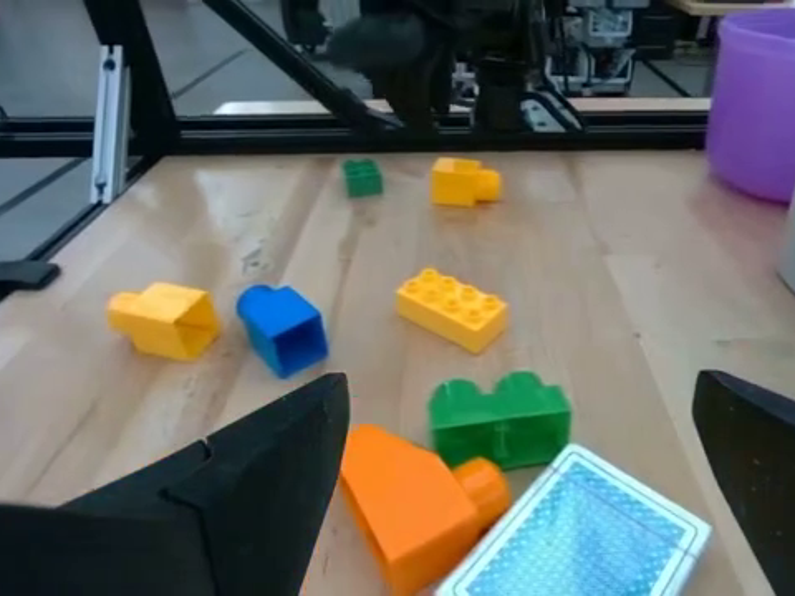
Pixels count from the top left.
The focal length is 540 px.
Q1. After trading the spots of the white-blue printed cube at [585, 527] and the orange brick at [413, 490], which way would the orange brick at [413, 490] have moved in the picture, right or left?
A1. Right

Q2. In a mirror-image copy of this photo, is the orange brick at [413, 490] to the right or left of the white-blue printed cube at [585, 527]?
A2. Right

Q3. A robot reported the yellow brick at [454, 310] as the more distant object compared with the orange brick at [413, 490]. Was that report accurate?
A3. Yes

